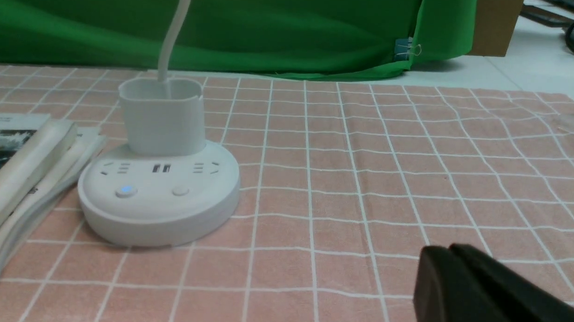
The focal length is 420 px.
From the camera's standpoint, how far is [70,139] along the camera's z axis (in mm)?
426

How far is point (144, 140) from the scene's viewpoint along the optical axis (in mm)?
376

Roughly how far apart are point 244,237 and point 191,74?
14.11 inches

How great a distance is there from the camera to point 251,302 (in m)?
0.293

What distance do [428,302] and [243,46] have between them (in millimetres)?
563

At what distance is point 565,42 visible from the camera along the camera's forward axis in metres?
0.867

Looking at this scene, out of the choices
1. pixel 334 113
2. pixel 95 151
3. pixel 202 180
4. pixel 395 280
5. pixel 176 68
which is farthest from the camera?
pixel 176 68

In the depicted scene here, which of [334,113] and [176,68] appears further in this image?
[176,68]

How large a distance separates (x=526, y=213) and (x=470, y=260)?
338 mm

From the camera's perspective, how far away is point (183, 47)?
62.4 cm

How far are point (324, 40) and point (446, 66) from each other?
23.0 centimetres

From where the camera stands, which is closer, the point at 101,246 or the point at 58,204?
the point at 101,246

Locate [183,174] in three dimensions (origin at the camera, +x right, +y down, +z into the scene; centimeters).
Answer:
(-9.0, 1.2, 36.4)

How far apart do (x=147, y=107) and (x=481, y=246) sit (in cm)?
30.5

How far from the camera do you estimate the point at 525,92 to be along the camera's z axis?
634 mm

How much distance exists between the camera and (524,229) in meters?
0.376

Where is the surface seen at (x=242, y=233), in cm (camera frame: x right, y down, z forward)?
(-3.7, 6.0, 34.9)

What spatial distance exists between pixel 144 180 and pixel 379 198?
0.702 ft

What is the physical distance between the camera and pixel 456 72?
0.687 metres

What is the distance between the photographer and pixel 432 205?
1.300ft

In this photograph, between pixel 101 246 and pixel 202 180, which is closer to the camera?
pixel 101 246

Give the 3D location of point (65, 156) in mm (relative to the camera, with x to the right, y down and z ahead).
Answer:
(-218, -4, 416)

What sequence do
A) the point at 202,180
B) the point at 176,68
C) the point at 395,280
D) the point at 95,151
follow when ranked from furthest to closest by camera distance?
1. the point at 176,68
2. the point at 95,151
3. the point at 202,180
4. the point at 395,280
